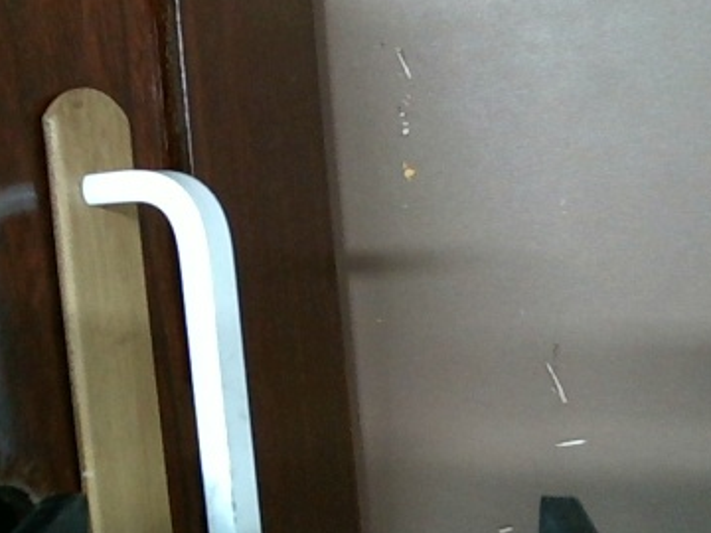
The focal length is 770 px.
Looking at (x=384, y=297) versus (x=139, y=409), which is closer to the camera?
(x=139, y=409)

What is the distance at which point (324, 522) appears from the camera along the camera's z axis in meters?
0.300

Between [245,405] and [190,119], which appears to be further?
[190,119]

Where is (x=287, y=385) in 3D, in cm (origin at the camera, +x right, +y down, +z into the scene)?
(-2.4, 4.2, 27.4)

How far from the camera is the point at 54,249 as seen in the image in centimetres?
17.3

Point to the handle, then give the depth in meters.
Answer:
[222,397], 0.174 meters

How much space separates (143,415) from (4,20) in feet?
0.324

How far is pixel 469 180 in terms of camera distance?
306 millimetres

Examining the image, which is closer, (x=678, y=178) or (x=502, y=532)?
(x=678, y=178)

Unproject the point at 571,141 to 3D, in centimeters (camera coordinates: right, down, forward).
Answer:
(8.3, -4.8, 29.0)

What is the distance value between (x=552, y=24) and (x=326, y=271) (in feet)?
0.431

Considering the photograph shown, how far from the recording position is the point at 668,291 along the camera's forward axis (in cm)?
28.5

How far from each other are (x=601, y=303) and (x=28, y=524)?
0.221m

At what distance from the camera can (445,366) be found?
12.54 inches

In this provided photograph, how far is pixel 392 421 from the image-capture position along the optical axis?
32.9 cm

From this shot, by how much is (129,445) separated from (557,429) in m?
0.180

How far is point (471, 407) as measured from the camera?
12.49 inches

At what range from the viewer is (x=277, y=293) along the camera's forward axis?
0.271 m
